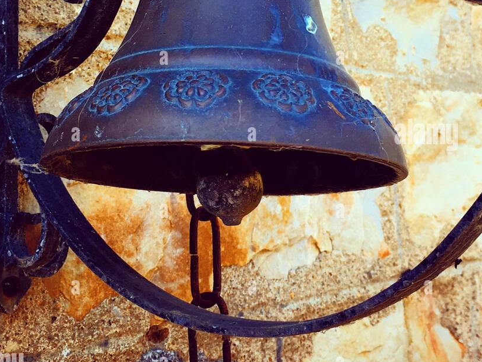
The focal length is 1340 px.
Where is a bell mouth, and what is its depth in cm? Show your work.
Pixel: (226, 118)
Endpoints: (53, 130), (396, 137)
Size in pixels = sqrt((396 - 53)**2 + (137 - 130)**2) = 343 px
True size ~ 17.4 cm
Depth = focal length * true size / size in pixels = 1340 * 17.4 / 343 = 68.0 cm
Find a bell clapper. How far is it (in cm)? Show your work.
Pixel: (228, 185)
Endpoints: (217, 148), (239, 223)
Size in pixels = sqrt((239 - 217)**2 + (223 - 148)**2) = 78 px
True size ~ 4.2 cm
Depth = focal length * true size / size in pixels = 1340 * 4.2 / 78 = 72.2 cm
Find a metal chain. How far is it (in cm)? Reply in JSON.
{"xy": [194, 276], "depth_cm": 80.2}
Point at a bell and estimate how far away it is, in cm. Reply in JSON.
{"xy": [227, 78], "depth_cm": 67.6}
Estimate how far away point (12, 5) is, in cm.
81.8
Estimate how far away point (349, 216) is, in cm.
105.4
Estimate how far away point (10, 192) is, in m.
0.79
